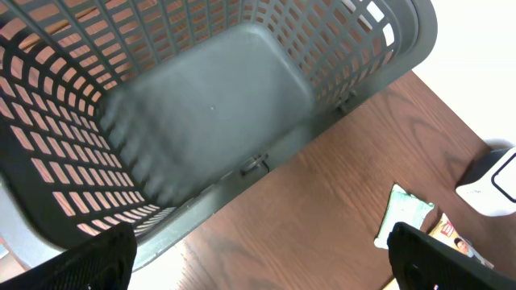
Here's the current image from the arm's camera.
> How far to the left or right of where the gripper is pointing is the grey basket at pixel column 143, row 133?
left by 20.8 centimetres
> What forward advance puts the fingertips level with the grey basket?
approx. 36.0 centimetres
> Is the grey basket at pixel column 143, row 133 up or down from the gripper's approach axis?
down
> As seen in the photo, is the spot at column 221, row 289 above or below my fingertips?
below
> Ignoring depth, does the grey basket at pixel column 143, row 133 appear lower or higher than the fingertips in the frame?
higher
